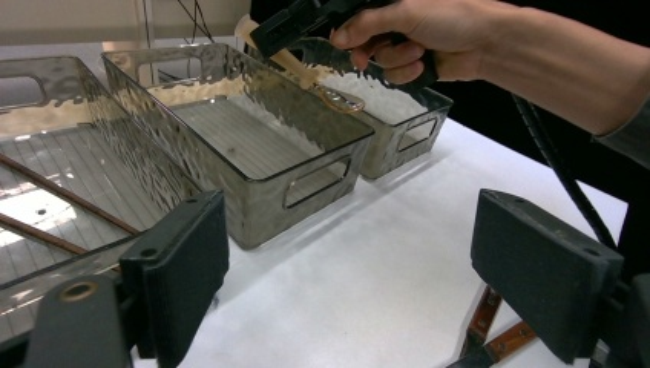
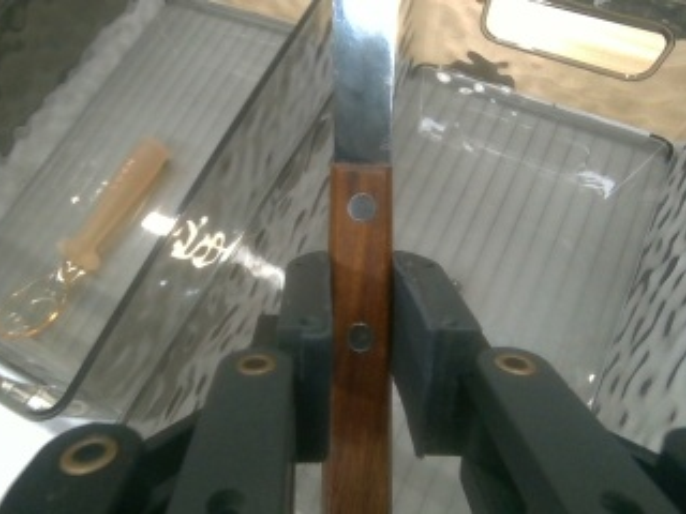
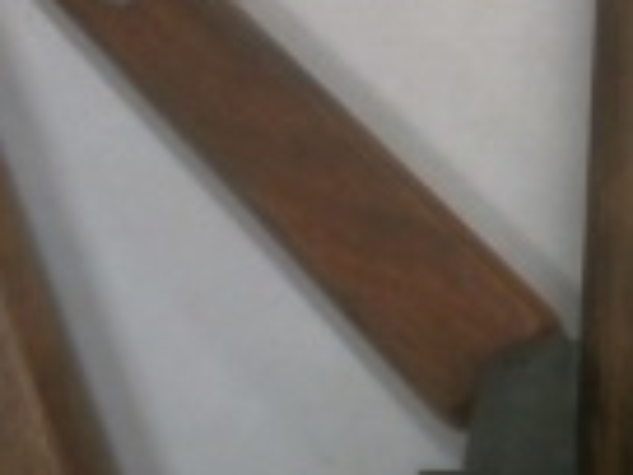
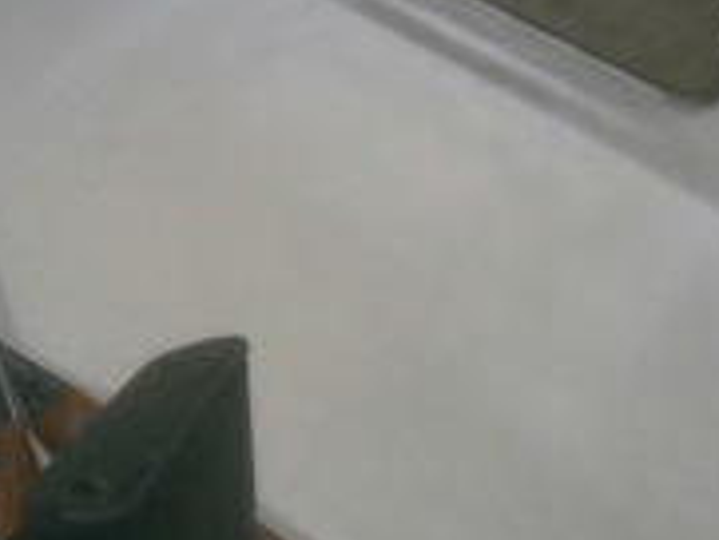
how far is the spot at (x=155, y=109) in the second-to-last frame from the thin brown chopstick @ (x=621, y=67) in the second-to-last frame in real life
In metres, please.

0.051m

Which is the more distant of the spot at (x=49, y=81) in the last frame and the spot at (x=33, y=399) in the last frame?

the spot at (x=49, y=81) in the last frame

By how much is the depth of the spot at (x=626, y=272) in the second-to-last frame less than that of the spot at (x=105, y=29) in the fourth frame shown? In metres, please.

0.195m

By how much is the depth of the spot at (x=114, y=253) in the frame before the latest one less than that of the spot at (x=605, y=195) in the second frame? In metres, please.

0.120m

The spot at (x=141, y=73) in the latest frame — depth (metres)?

0.275m

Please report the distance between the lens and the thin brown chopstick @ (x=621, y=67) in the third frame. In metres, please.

0.104m

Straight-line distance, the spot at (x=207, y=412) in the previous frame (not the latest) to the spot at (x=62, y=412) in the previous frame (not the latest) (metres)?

0.015m

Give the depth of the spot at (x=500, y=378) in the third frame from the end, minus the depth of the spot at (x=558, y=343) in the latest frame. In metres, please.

-0.135m

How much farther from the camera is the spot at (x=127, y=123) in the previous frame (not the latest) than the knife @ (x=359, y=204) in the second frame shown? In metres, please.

0.045m

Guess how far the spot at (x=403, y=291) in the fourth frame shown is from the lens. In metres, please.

0.215m

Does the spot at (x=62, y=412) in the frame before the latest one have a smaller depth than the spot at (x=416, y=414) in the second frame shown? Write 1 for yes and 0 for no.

0

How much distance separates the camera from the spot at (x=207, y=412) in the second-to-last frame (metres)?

0.119m

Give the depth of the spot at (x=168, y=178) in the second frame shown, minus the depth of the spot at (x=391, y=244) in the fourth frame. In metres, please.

0.042m

